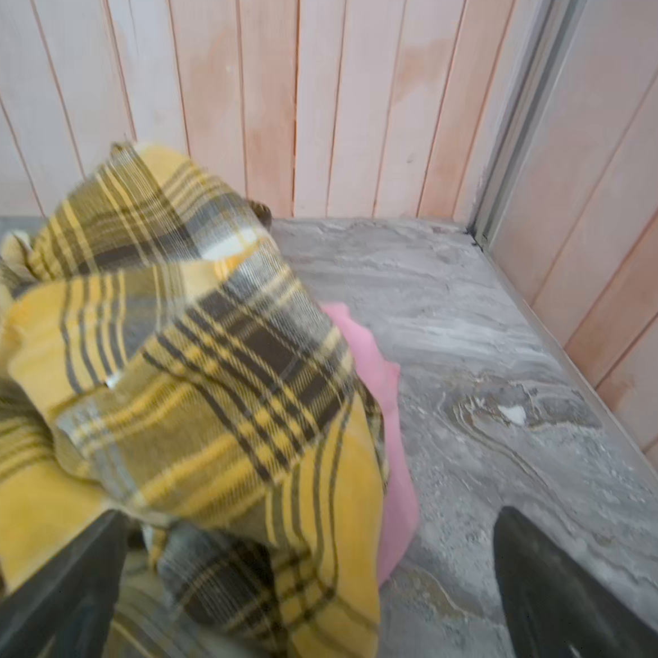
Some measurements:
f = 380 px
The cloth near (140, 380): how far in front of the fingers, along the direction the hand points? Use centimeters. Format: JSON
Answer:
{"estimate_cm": 6.0}
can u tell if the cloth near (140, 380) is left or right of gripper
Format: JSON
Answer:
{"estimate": "left"}
